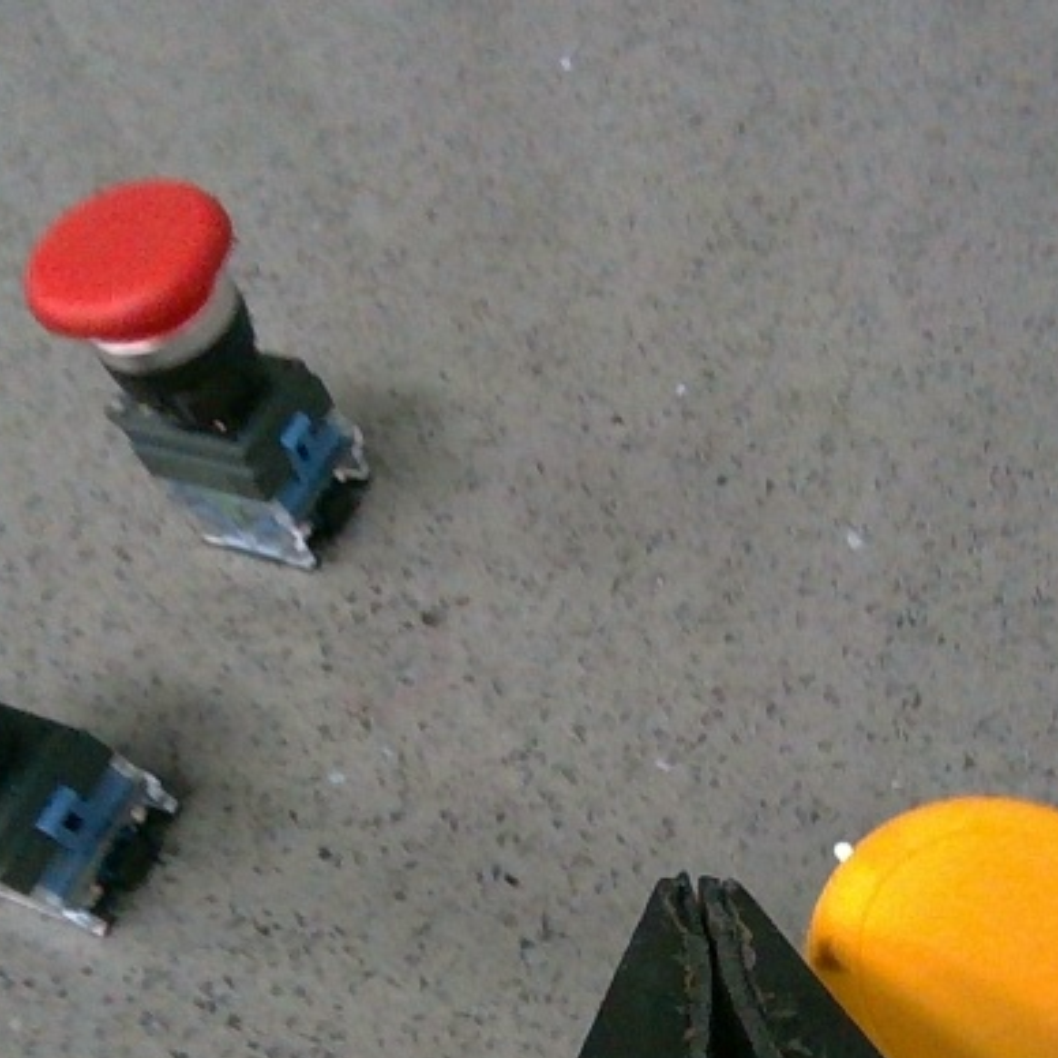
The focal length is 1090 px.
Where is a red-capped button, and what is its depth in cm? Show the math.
Pixel: (129, 260)
Endpoints: (31, 261), (222, 261)
Apparent size = 222 − 31 = 191 px
Real size ≈ 3.4 cm
Distance from the camera = focal length × real size / apparent size = 1090 × 3.4 / 191 = 19.4 cm
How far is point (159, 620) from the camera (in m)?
0.244
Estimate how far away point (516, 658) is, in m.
0.225
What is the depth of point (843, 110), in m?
0.300
